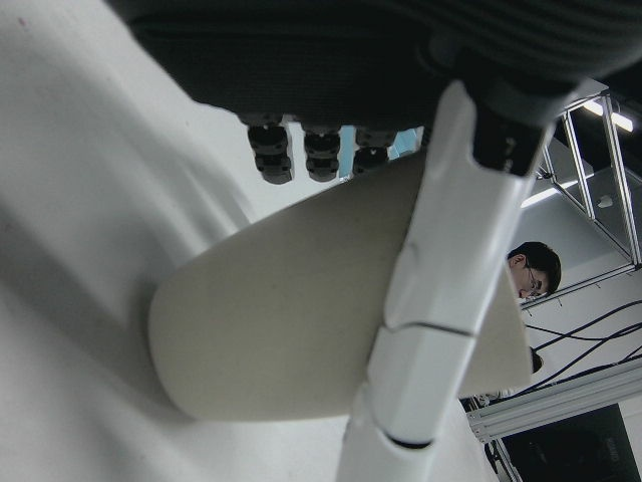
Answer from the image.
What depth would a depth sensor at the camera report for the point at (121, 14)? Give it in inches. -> 3.0 in
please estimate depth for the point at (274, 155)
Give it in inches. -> 6.7 in
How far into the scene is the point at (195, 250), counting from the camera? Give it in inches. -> 8.2 in
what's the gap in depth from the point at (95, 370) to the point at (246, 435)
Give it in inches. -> 2.2 in
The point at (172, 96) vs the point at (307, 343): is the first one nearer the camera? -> no
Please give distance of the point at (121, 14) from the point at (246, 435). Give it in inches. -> 6.3 in
